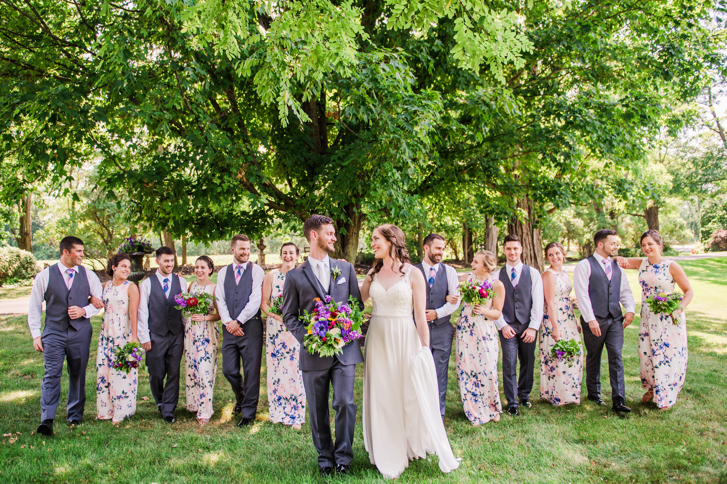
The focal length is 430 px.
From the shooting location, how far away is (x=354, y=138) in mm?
9516

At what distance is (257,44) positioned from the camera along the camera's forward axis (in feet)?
22.3

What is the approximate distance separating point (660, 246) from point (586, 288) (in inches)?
40.8

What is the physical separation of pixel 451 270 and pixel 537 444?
7.11 ft

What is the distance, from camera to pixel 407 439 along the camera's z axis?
419 cm

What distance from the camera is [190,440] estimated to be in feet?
16.2

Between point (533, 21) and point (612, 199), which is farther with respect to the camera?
point (612, 199)

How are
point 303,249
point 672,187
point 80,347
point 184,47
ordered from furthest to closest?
1. point 303,249
2. point 672,187
3. point 184,47
4. point 80,347

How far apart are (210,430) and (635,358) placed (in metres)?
8.15

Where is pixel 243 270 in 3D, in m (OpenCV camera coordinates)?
(-1.61, 0.39, 5.84)

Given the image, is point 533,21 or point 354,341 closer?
point 354,341

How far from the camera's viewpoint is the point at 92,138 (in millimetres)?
6973

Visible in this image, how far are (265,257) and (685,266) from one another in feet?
102

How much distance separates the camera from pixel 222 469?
4238mm

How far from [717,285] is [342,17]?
72.3 ft

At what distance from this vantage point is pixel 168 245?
86.1ft

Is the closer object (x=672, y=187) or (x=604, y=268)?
(x=604, y=268)

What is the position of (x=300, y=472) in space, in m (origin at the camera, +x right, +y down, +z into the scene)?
(-0.60, 2.18, 4.08)

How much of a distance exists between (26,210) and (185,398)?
2278cm

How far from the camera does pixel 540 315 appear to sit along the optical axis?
5.86 m

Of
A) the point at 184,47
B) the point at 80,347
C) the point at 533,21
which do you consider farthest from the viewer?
the point at 533,21

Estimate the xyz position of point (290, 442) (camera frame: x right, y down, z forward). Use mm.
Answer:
(-823, 2268, 4887)

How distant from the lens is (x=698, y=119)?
19609mm
